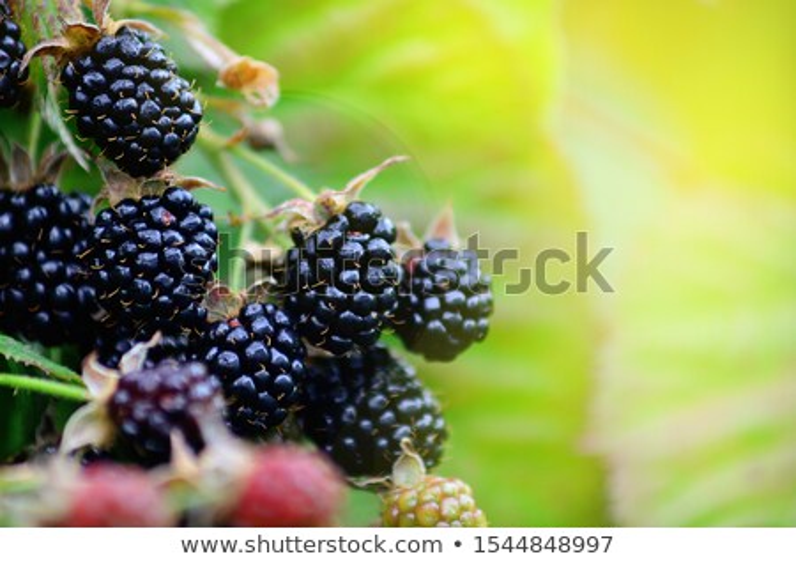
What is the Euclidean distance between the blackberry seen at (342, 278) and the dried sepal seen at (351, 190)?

1.7 cm

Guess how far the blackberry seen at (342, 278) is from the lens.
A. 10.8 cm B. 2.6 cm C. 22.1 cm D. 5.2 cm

C. 22.1 cm

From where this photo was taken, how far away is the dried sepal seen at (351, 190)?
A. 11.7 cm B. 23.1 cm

B. 23.1 cm

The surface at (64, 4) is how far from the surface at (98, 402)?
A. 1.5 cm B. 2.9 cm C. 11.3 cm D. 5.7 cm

D. 5.7 cm

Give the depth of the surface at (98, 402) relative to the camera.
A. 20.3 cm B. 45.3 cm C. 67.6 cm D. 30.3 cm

A. 20.3 cm

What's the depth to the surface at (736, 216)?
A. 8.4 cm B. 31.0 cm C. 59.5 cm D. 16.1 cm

B. 31.0 cm

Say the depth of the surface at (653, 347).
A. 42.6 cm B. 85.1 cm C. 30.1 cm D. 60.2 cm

C. 30.1 cm

